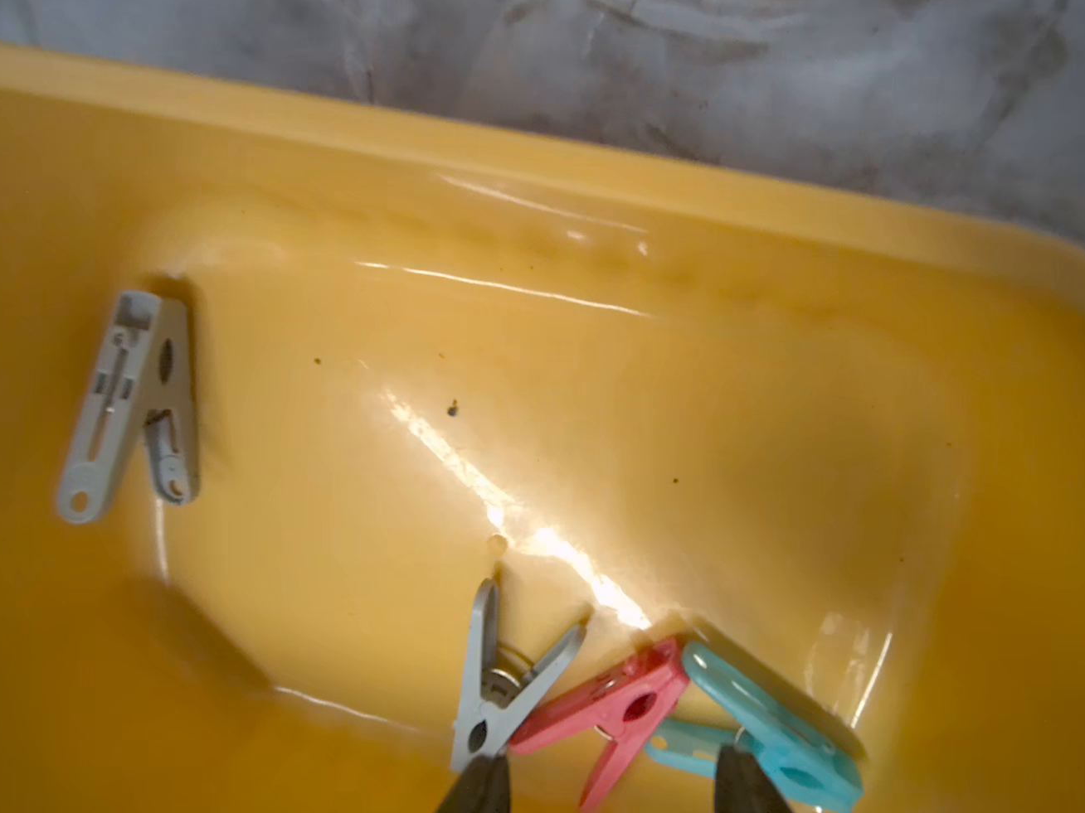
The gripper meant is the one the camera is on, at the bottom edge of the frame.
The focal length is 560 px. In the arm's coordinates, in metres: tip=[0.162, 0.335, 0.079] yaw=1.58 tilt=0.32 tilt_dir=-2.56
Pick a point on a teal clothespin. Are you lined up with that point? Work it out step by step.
Teal clothespin: at (778, 738)
Where the gripper would land: (657, 619)
Offset right in the image: about 0.033 m
Offset up in the image: about -0.023 m
Image right, in the arm's axes = (cos(yaw), sin(yaw)) = (cos(1.58), sin(1.58)) = (-0.009, 1.000)
Image up, in the arm's axes = (-sin(yaw), cos(yaw)) = (-1.000, -0.009)
Move = offset right * image right + offset up * image up = 0.033 * (-0.009, 1.000) + (-0.023) * (-1.000, -0.009) = (0.023, 0.033) m
Target = tip + move = (0.162, 0.335) + (0.023, 0.033) = (0.185, 0.368) m
Length of the move = sqrt(0.023^2 + 0.033^2) = 0.040 m
Lined up (within 0.02 m)? 0.040 >= 0.02, so no
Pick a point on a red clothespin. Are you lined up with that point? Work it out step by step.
Red clothespin: at (610, 703)
Where the gripper would land: (657, 619)
Offset right in the image: about -0.011 m
Offset up in the image: about -0.018 m
Image right, in the arm's axes = (cos(yaw), sin(yaw)) = (cos(1.58), sin(1.58)) = (-0.009, 1.000)
Image up, in the arm's axes = (-sin(yaw), cos(yaw)) = (-1.000, -0.009)
Move = offset right * image right + offset up * image up = -0.011 * (-0.009, 1.000) + (-0.018) * (-1.000, -0.009) = (0.018, -0.011) m
Target = tip + move = (0.162, 0.335) + (0.018, -0.011) = (0.180, 0.324) m
Length of the move = sqrt(0.018^2 + (-0.011)^2) = 0.021 m
Lined up (within 0.02 m)? 0.021 >= 0.02, so no
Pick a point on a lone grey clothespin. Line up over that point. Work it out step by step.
Lone grey clothespin: at (127, 407)
Where the gripper would land: (657, 619)
Offset right in the image: about -0.131 m
Offset up in the image: about 0.053 m
Image right, in the arm's axes = (cos(yaw), sin(yaw)) = (cos(1.58), sin(1.58)) = (-0.009, 1.000)
Image up, in the arm's axes = (-sin(yaw), cos(yaw)) = (-1.000, -0.009)
Move = offset right * image right + offset up * image up = -0.131 * (-0.009, 1.000) + 0.053 * (-1.000, -0.009) = (-0.052, -0.131) m
Target = tip + move = (0.162, 0.335) + (-0.052, -0.131) = (0.110, 0.204) m
Length of the move = sqrt((-0.052)^2 + (-0.131)^2) = 0.141 m
Lined up already (within 0.02 m)? 0.141 >= 0.02, so no
